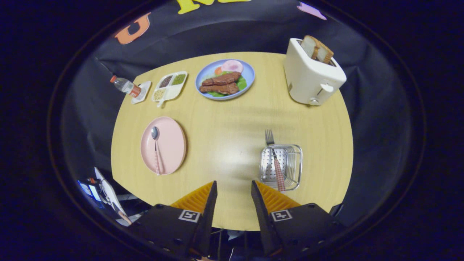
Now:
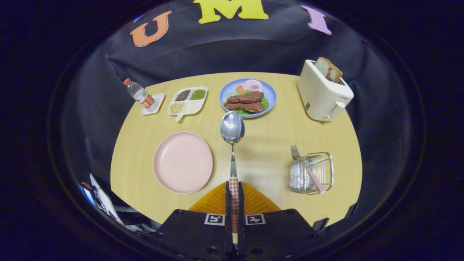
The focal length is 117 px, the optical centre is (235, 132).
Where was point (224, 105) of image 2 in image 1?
[199, 88]
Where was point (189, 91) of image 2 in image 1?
[171, 77]
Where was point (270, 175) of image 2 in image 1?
[240, 160]
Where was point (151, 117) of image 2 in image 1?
[139, 105]
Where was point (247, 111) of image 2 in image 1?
[220, 93]
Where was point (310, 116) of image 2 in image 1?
[293, 98]
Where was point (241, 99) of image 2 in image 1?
[215, 82]
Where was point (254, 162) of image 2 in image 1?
[225, 145]
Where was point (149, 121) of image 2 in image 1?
[138, 109]
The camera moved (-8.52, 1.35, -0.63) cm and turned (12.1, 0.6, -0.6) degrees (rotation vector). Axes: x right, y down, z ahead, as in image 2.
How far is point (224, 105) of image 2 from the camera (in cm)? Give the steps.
Same point in image 1: (199, 88)
Lens distortion: too large to triangulate
Depth by eye ~ 38.7 cm
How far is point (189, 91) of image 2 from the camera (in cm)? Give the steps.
Same point in image 1: (171, 77)
Lens distortion: too large to triangulate
Depth by eye ~ 46.3 cm
